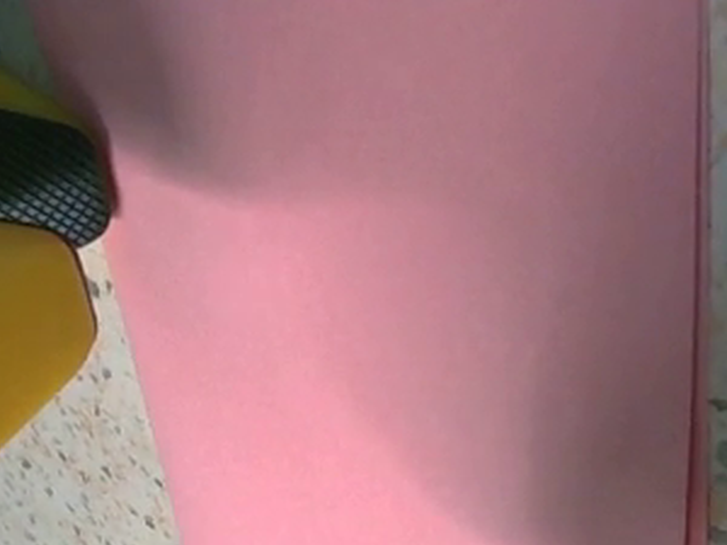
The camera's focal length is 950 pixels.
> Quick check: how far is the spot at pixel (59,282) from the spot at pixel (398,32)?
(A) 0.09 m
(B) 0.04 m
B
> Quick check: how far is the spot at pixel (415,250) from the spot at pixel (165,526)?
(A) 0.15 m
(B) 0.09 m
B
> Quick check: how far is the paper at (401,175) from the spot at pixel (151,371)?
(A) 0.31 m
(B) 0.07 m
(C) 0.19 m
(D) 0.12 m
B
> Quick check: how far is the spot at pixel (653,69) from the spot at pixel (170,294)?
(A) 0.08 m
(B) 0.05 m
A
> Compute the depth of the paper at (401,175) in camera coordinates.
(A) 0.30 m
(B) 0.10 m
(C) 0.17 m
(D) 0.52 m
B
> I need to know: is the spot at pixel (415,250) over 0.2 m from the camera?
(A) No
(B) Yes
A
